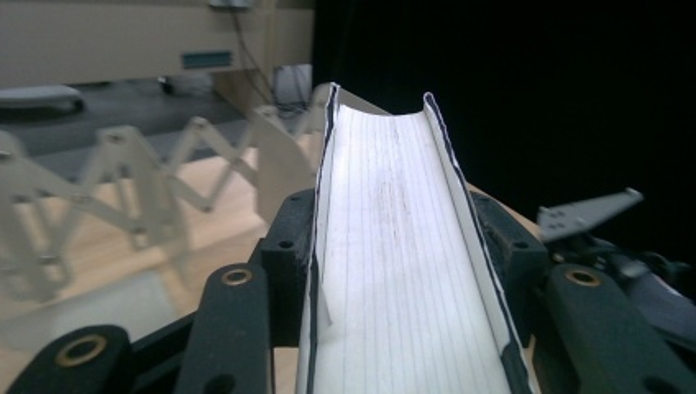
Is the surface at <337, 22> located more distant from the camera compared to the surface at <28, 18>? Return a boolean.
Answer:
true
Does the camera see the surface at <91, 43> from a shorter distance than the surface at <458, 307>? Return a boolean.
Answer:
false
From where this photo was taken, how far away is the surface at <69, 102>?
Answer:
5.0 feet
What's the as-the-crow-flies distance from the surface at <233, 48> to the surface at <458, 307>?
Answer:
5.3 feet
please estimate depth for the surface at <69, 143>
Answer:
4.5 feet
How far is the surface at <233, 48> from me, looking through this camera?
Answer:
4.9 feet
